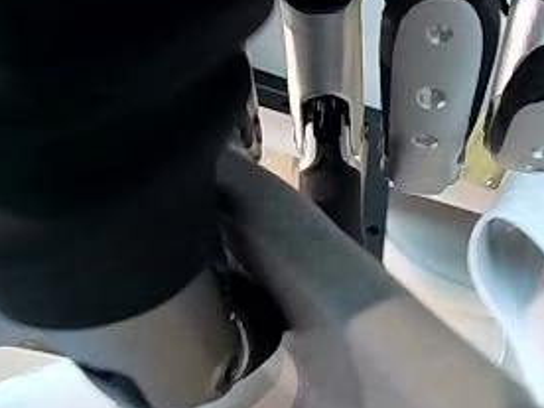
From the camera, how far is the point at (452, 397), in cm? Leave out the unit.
7.5

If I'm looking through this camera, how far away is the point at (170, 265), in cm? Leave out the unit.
6.9

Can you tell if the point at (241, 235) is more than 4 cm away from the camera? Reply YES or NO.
YES

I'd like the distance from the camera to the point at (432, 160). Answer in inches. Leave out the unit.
4.7

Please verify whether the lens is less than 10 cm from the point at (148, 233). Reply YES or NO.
YES

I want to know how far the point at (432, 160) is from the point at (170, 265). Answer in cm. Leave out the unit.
6.9

